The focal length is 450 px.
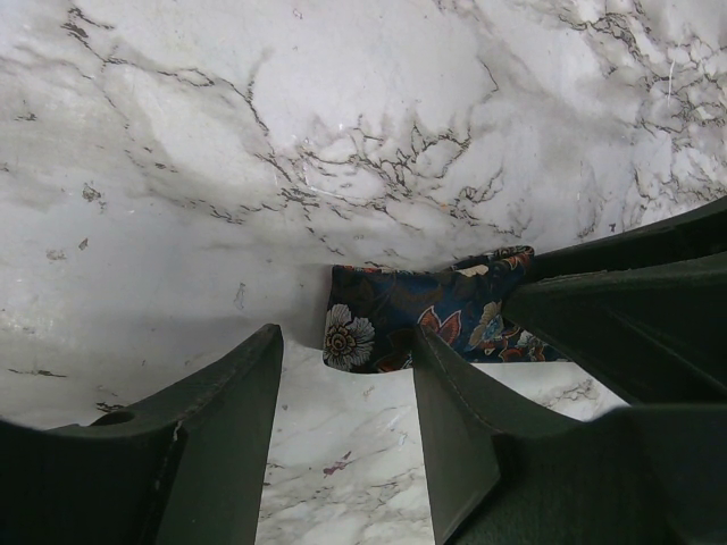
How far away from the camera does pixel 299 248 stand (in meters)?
0.16

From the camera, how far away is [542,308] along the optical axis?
0.554 ft

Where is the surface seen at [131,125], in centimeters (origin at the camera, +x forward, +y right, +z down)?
(13.0, -6.9, -4.5)

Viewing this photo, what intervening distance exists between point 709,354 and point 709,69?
0.23 metres

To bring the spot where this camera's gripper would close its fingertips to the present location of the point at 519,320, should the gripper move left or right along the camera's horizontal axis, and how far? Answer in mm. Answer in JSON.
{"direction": "right", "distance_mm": 67}

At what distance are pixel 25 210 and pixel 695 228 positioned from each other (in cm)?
22.4

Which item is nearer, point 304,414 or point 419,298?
point 419,298

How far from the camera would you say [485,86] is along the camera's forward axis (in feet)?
0.63

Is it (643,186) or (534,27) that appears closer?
(534,27)

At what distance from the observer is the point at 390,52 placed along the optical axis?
167mm

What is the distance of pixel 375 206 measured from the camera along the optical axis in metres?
0.18

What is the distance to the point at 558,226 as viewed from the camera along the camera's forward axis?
232 millimetres

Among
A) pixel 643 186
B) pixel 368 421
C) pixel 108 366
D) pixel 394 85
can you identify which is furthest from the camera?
pixel 643 186

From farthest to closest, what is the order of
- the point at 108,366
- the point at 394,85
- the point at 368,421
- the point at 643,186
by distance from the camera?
the point at 643,186, the point at 368,421, the point at 394,85, the point at 108,366

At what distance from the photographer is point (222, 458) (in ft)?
0.28

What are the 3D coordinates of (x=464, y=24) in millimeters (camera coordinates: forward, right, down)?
(180, 40, -104)

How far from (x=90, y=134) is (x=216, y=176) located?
36 millimetres

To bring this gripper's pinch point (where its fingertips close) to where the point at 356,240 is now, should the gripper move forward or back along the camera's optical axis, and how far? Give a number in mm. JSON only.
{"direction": "forward", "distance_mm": 25}

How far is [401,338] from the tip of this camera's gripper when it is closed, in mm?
19

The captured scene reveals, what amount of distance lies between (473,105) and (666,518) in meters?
0.19

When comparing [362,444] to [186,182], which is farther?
[362,444]

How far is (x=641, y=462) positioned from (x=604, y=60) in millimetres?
253

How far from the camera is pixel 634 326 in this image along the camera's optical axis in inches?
5.94

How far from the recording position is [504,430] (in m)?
0.06

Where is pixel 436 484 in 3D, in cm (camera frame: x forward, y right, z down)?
(10.2, 1.6, 4.7)

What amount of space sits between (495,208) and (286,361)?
11.8 centimetres

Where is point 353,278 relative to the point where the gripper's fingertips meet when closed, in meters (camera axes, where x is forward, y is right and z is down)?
(0.002, 0.002, -0.019)
